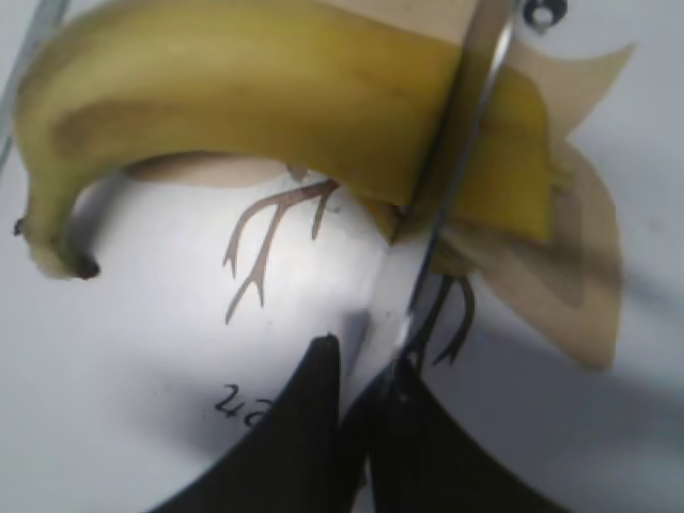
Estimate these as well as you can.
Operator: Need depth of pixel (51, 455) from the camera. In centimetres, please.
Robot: ~15.1 cm
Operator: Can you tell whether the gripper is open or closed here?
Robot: It looks closed, with the dark gripper at the bottom edge apparently holding a blade-like tool.
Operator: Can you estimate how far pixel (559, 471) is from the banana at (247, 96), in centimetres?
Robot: ~12.4 cm
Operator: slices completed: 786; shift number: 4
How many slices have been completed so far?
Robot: So far, 786 slices have been completed.
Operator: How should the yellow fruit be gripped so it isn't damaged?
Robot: Hold it gently around the middle, because squeezing hard could bruise it.
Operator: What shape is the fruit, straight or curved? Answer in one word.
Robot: Curved
